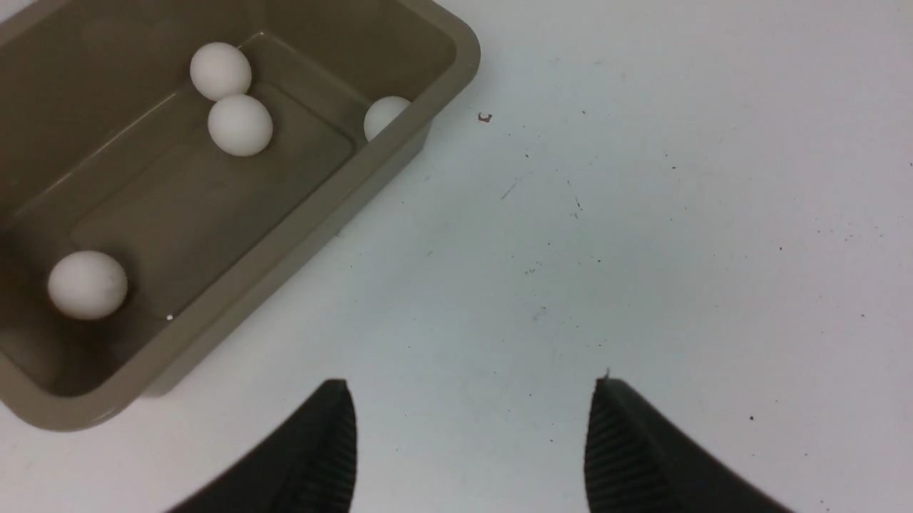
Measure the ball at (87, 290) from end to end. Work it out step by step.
Actual size ≈ 4.0 cm
Edges: (87, 251), (87, 319)
Apparent size = 319 − 251 = 68 px
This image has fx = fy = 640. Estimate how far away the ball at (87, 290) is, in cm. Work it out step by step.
Distance from the camera = focal length × actual size ÷ apparent size = 640 × 4.0 ÷ 68 = 37.6 cm
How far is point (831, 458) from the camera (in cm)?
37.5
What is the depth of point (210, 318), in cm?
30.3
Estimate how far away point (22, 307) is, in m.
0.362
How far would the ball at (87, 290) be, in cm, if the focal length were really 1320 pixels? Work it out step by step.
Distance from the camera = focal length × actual size ÷ apparent size = 1320 × 4.0 ÷ 68 = 77.6 cm
